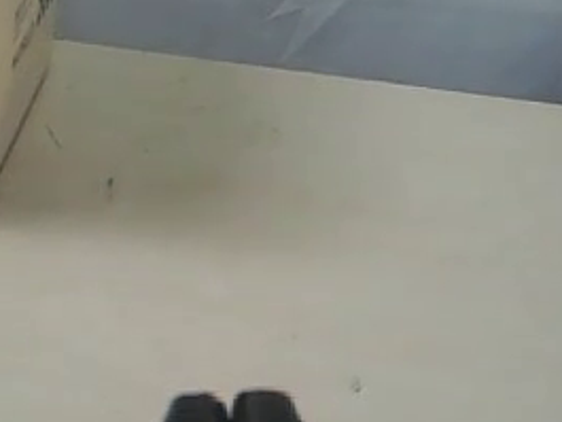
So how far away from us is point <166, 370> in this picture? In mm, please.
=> 418 mm
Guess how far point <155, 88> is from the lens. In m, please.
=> 0.639 m
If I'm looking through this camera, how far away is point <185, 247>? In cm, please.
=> 49.4 cm
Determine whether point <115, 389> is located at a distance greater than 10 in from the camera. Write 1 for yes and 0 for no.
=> 1
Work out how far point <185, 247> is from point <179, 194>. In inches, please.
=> 1.9 in
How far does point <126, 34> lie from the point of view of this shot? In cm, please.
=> 81.1 cm
